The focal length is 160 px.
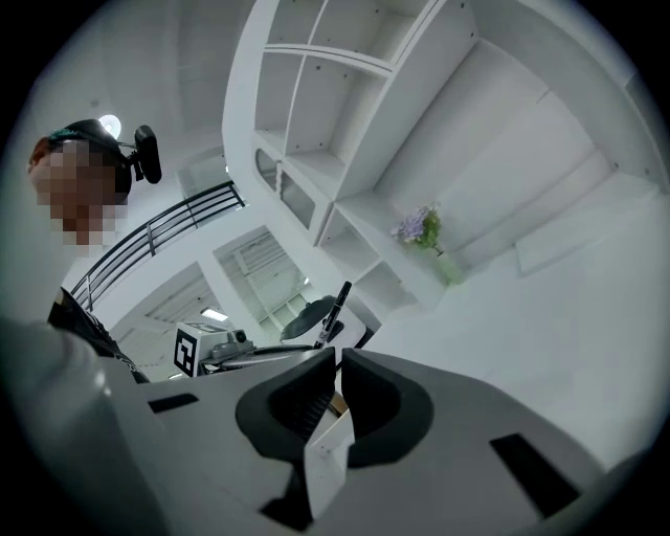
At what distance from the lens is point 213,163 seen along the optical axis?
282.2cm

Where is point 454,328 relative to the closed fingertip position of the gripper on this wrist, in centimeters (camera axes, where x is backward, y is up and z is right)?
(-23.7, -10.3, 31.8)

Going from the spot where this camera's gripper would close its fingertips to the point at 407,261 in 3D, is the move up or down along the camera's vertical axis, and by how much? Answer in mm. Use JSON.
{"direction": "up", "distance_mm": 81}

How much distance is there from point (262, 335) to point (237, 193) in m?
2.44

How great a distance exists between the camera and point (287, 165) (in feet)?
1.96

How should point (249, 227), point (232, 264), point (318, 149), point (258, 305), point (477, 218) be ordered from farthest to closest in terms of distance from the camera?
point (258, 305) → point (232, 264) → point (249, 227) → point (318, 149) → point (477, 218)

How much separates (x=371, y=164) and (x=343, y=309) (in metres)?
0.98

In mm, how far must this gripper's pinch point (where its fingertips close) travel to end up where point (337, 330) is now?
1039

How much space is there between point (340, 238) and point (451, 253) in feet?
1.78

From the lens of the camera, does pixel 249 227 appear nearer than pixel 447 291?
No

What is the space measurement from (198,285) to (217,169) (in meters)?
2.91

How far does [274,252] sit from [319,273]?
1.90 metres

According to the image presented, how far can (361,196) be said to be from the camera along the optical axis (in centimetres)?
61.9

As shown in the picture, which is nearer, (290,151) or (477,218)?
(477,218)

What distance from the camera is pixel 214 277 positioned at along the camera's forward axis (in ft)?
5.30

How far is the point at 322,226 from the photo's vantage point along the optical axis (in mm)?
675

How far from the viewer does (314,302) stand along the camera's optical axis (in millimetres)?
1153

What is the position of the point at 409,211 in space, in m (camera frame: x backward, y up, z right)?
(-0.618, 0.244, 0.314)

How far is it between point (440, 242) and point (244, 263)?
2.94 metres

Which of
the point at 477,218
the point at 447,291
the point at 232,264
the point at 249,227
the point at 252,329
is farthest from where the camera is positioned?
the point at 232,264

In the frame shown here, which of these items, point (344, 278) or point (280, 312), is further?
point (280, 312)

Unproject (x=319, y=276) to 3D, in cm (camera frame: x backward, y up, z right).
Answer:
(-169.7, -8.7, -17.9)

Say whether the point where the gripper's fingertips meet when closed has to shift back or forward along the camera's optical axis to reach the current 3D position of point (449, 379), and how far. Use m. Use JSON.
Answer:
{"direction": "back", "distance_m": 0.052}

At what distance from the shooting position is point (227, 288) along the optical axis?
64.29 inches

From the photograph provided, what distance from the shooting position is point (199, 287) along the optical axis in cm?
227.4

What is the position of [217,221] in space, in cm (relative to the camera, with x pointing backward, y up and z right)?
(-187.7, 67.3, -168.6)

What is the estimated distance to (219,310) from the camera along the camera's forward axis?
292.3 centimetres
